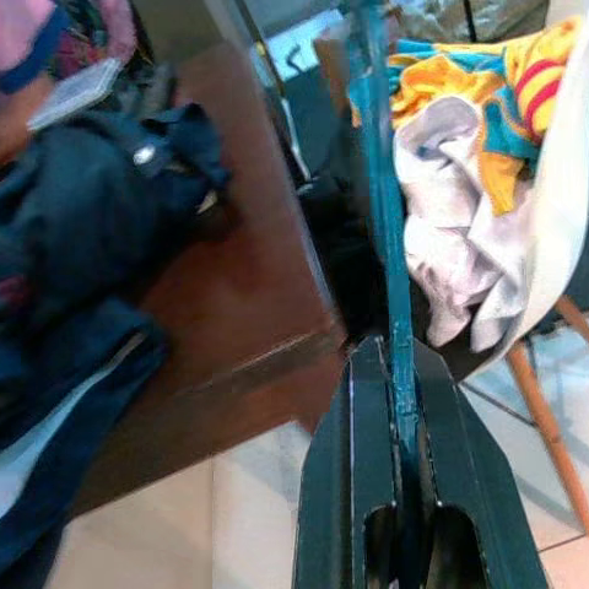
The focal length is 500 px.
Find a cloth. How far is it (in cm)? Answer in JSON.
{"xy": [465, 252], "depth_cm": 42.5}
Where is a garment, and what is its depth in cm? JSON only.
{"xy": [7, 43], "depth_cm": 69.5}
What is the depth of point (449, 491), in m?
0.067
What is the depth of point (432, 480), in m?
0.068
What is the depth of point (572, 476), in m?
0.729
